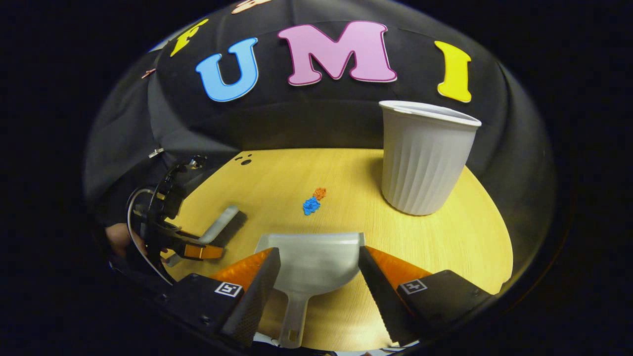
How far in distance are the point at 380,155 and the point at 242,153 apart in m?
0.689

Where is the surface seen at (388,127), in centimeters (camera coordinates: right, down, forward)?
(13.6, -11.6, 26.2)

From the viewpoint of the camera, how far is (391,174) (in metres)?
0.303

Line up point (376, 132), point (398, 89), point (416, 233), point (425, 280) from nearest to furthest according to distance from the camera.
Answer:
1. point (425, 280)
2. point (416, 233)
3. point (398, 89)
4. point (376, 132)

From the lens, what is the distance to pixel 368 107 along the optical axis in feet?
1.577

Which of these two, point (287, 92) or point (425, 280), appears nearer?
point (425, 280)

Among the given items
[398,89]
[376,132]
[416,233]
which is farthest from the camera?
[376,132]

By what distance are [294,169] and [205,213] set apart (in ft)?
1.154

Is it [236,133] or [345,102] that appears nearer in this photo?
[345,102]

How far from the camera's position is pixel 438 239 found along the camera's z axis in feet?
0.775

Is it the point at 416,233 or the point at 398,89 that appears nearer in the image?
the point at 416,233

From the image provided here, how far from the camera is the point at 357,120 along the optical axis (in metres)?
0.530

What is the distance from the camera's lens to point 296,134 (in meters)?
0.629

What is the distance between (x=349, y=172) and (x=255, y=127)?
0.466 m

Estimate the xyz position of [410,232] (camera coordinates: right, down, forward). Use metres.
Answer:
(0.194, 0.119, 0.271)

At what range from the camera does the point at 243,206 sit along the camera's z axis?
0.412 m

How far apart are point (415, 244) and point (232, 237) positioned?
0.404m

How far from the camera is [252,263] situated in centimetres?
10.6

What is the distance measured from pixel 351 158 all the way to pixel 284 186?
0.887 feet

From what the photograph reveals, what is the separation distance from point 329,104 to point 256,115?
308 mm

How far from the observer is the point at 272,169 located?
1.887ft

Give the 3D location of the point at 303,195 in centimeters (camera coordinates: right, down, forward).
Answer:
(-3.6, 4.1, 42.3)

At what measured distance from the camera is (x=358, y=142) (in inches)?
23.69
